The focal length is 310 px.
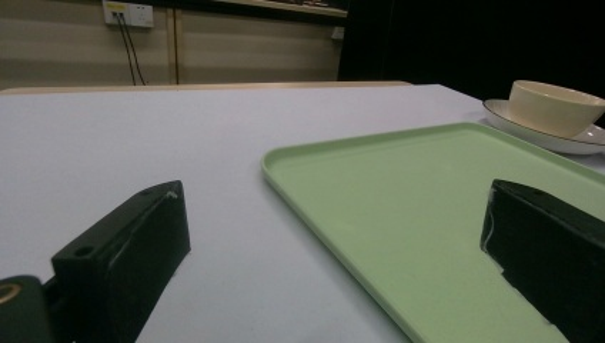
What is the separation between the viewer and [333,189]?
26.8 cm

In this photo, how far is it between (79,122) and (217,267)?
0.804 feet

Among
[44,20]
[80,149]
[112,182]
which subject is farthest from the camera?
[44,20]

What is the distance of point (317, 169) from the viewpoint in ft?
0.967

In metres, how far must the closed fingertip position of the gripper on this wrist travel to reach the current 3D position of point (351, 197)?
0.152

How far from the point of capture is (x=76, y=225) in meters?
0.195

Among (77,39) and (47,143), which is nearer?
(47,143)

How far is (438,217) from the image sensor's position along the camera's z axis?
0.839 ft

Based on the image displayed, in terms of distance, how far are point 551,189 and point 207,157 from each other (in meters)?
0.362

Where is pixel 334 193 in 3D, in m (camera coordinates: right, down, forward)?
(0.027, 0.019, 0.263)

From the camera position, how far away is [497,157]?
1.261ft

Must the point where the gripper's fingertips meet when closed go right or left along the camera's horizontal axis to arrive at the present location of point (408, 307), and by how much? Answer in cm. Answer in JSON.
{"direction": "right", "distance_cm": 5.1}

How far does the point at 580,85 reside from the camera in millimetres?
749

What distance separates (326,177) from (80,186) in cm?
19.4

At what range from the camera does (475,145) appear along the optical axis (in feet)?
1.349

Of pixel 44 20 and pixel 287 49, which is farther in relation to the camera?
pixel 287 49

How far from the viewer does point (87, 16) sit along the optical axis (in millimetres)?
1141

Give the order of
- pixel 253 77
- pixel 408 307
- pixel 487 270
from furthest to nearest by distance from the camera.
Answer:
pixel 253 77 > pixel 487 270 > pixel 408 307

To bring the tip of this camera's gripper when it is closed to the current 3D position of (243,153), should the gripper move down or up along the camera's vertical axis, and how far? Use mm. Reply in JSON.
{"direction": "up", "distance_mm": 25}

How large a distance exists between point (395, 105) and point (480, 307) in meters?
0.401

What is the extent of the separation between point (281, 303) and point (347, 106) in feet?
1.213

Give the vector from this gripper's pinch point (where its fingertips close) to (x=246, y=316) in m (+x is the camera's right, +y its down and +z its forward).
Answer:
(-0.039, 0.067, 0.046)

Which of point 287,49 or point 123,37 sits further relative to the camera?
point 287,49

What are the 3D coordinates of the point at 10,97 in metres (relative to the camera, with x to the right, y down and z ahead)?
(-0.324, -0.082, 0.341)

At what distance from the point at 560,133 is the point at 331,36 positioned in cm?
142.9

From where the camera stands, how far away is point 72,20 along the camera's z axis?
44.30 inches

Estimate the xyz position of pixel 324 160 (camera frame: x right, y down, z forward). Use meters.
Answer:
(0.022, -0.011, 0.311)
